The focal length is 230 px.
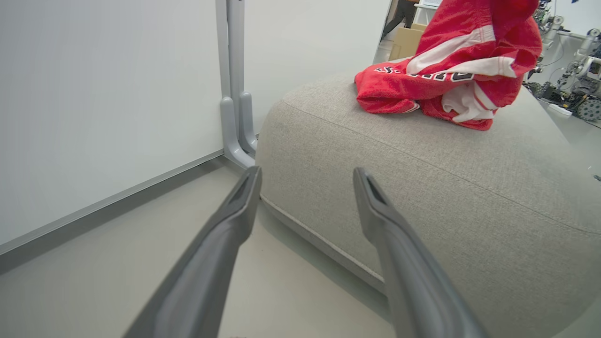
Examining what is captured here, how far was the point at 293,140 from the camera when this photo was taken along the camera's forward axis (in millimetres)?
395

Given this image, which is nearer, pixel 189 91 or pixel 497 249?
pixel 497 249

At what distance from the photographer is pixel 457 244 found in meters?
0.28

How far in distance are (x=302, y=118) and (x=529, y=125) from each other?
38.7cm

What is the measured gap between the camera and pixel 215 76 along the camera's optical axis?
57.6cm

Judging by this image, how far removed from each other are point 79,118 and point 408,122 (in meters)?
0.56

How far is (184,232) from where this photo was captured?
52.8 centimetres

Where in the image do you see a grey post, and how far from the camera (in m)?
[234, 94], 0.648 m

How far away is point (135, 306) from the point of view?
38.9 cm

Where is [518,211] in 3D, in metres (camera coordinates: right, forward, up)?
(0.253, 0.257, -0.060)

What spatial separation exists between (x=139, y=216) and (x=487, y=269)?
2.227 feet

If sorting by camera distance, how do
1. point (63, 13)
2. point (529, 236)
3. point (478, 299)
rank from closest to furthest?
point (529, 236)
point (478, 299)
point (63, 13)

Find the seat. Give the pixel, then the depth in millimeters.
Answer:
[422, 169], 301 millimeters

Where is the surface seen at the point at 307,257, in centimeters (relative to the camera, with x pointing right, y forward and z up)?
(1.5, 52.0, -22.2)

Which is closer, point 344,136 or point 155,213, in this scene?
point 344,136

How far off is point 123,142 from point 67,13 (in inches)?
9.30

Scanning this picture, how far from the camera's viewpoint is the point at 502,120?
0.37 m

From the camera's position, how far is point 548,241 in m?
0.24

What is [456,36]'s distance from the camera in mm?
303

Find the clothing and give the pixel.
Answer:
(446,71)
